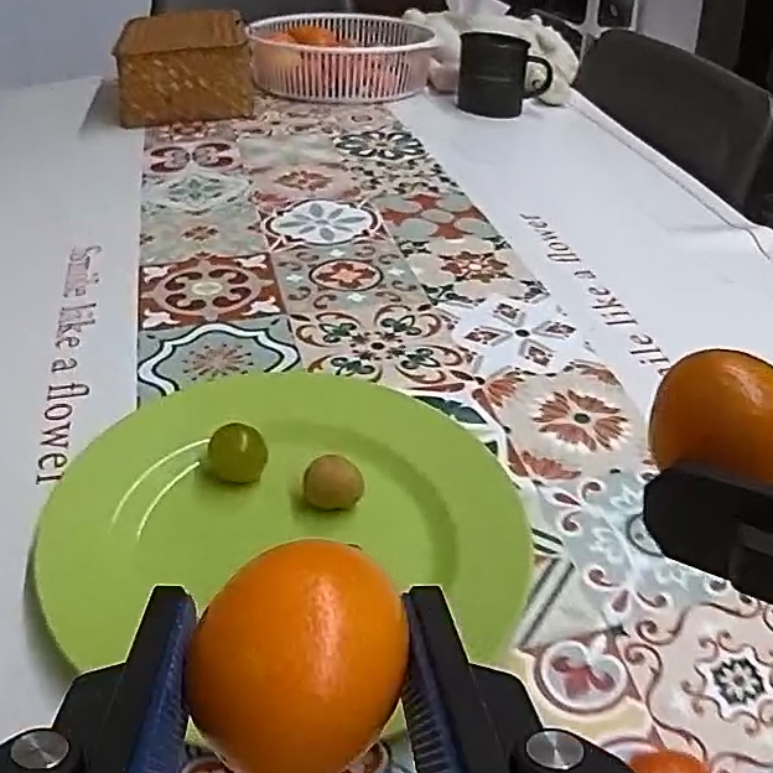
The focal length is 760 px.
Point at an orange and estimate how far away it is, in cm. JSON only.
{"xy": [301, 658], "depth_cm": 9.6}
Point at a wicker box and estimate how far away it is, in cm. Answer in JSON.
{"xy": [183, 69], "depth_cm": 78.8}
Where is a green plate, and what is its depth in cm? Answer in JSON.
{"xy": [429, 540], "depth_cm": 33.9}
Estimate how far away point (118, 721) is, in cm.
8.7
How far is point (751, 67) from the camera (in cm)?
157.0
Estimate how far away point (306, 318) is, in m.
0.495
